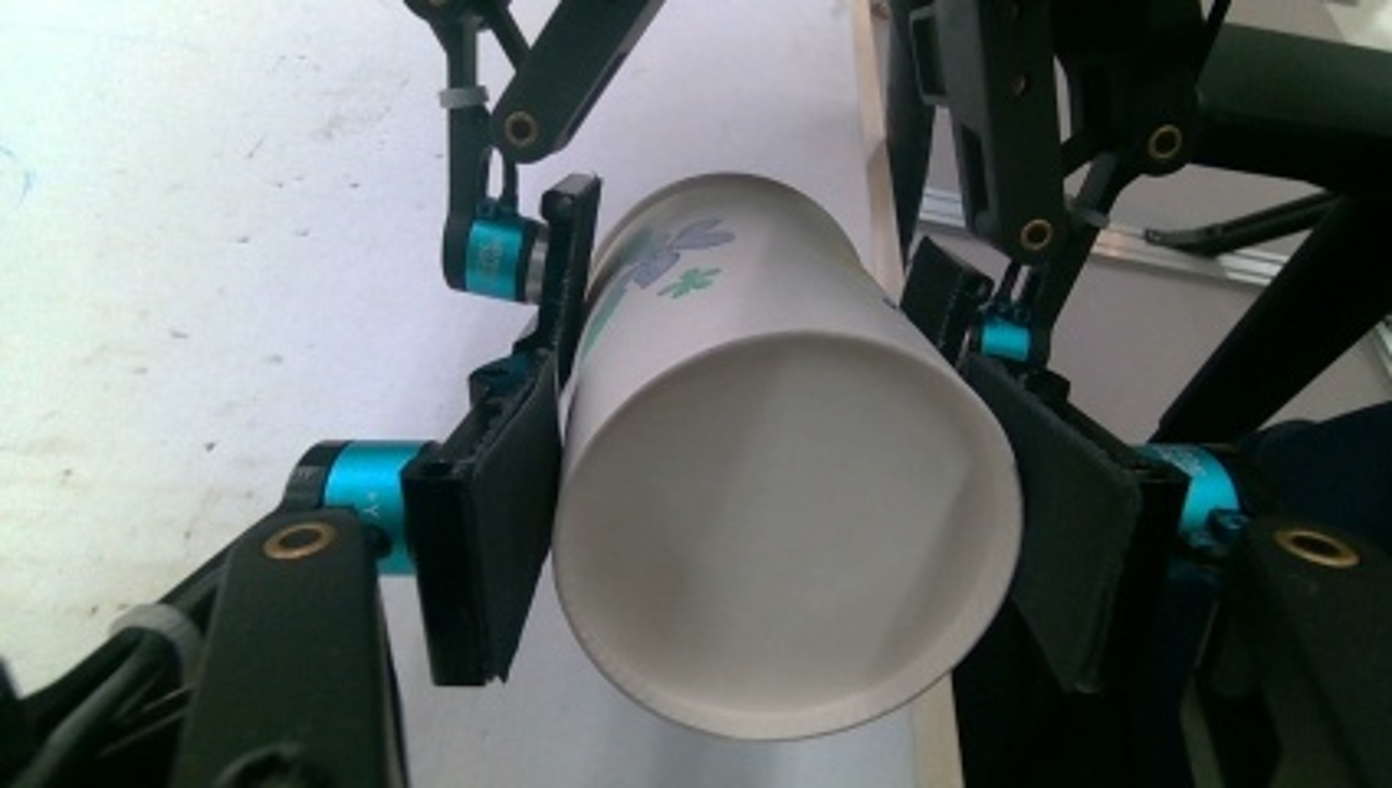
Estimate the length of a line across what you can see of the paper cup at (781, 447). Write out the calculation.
True size ≈ 4.9 cm
Opposite edges: (571, 619), (920, 335)
Apparent size = sqrt((920 - 571)^2 + (619 - 335)^2) = 450 px
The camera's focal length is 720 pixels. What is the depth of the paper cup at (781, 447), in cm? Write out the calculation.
Distance = focal length * true size / apparent size = 720 * 4.9 / 450 = 7.8 cm
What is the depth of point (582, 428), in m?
0.079
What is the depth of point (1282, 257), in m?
1.134
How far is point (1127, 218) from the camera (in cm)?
116.1
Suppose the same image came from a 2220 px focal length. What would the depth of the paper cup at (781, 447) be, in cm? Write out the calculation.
Distance = focal length * true size / apparent size = 2220 * 4.9 / 450 = 24.2 cm
